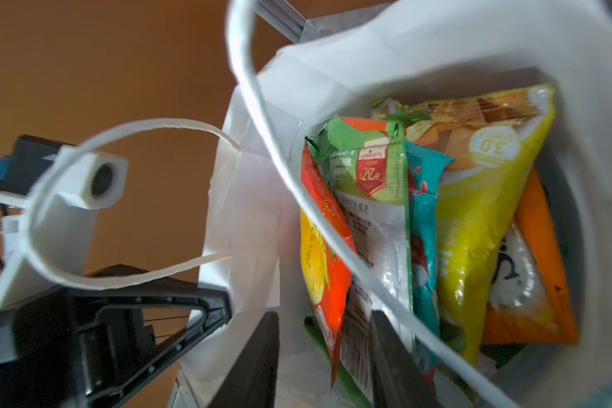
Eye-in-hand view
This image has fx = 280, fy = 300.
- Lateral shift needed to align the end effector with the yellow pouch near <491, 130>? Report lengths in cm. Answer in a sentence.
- The sideways correction needed to align the end effector with the yellow pouch near <491, 130> is 8.4 centimetres to the right.
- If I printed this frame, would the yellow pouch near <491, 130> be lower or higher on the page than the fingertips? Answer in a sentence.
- In the frame, the yellow pouch near <491, 130> appears higher than the fingertips.
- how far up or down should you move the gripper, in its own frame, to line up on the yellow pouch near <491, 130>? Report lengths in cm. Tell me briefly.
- Move 4.0 centimetres up.
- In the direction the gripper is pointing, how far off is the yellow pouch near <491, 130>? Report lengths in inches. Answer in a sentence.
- To be level with the yellow pouch near <491, 130>, the gripper must still advance 2.8 inches.
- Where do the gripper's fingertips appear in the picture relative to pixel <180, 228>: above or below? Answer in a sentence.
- The gripper's fingertips appear below pixel <180, 228> in the picture.
